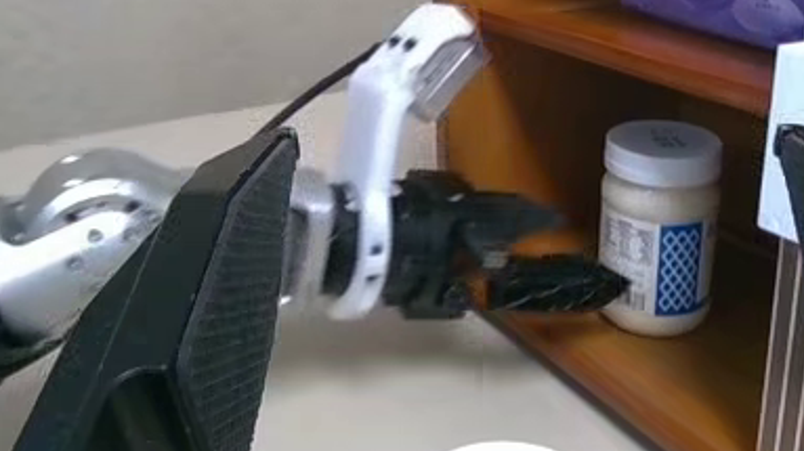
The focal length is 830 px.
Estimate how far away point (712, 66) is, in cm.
29.4
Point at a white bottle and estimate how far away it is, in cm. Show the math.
Pixel: (662, 198)
Endpoints: (652, 335), (665, 123)
Size in pixels = √((665 − 652)² + (335 − 123)²) = 212 px
Physical size ≈ 9.8 cm
Depth = focal length × physical size ÷ size in pixels = 830 × 9.8 ÷ 212 = 38.4 cm
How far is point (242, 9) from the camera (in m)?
0.946
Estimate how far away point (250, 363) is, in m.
0.086
